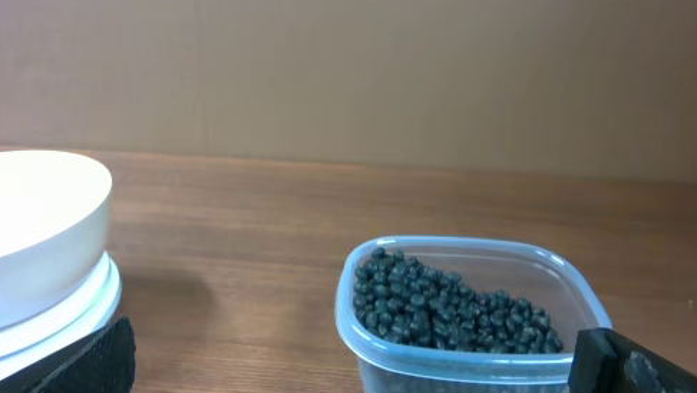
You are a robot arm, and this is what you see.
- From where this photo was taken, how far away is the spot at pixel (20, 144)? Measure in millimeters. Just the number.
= 652
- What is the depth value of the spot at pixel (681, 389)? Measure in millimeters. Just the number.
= 67
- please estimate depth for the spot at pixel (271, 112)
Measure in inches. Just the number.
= 24.1
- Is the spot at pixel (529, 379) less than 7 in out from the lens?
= No
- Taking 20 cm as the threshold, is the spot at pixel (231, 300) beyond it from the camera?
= Yes
